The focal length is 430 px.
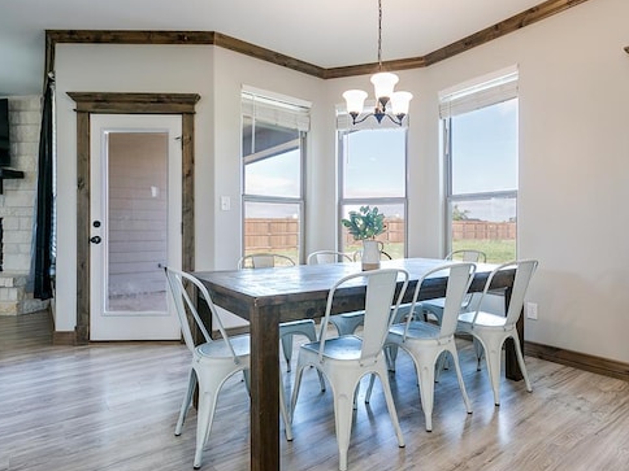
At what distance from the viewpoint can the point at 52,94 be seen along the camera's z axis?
4320 millimetres

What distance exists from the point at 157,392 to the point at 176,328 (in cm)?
109

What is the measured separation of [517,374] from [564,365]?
522 millimetres

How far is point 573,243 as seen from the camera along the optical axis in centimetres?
292

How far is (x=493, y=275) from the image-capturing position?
96.5 inches

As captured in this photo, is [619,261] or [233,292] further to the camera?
[619,261]

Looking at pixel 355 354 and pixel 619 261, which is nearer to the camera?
pixel 355 354

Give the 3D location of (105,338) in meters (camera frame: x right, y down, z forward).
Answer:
(-1.74, 0.86, 3.74)

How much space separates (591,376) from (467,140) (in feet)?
6.96

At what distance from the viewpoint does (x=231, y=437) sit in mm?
2107

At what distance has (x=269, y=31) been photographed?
141 inches

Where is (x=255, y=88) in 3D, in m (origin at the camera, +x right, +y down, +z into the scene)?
(-0.54, -1.35, 3.93)

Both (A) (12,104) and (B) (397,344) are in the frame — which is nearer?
(B) (397,344)

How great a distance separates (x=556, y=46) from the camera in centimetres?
297

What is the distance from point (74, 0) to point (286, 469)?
338 centimetres

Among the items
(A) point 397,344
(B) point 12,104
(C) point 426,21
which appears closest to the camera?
(A) point 397,344

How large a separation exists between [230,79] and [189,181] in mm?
967

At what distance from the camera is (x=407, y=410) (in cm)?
233

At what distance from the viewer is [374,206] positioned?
437cm

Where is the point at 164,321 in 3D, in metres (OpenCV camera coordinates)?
(-1.26, 0.72, 3.74)

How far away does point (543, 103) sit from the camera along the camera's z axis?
307 cm

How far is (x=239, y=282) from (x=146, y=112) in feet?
7.45

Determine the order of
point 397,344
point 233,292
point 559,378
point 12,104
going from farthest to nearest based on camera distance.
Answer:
point 12,104, point 559,378, point 397,344, point 233,292
